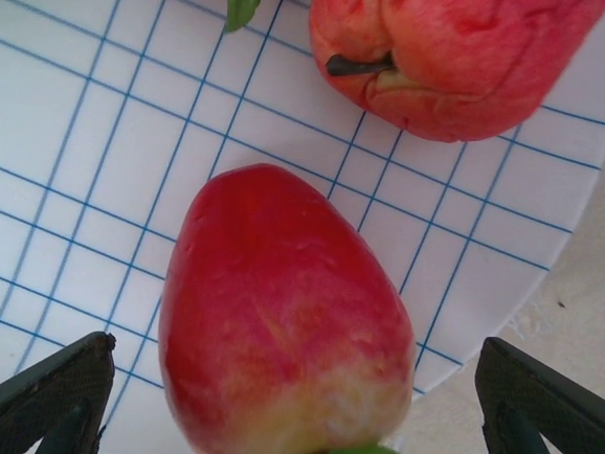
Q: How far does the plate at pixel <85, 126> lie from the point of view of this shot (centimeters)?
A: 12.1cm
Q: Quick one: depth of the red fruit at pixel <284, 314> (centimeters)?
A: 8.1cm
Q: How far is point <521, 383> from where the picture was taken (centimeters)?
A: 7.8cm
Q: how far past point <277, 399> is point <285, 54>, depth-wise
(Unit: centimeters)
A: 4.3cm
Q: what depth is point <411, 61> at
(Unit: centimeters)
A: 7.7cm
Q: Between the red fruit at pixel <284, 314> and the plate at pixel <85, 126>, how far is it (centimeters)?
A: 8.8cm
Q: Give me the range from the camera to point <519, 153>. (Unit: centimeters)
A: 12.3cm
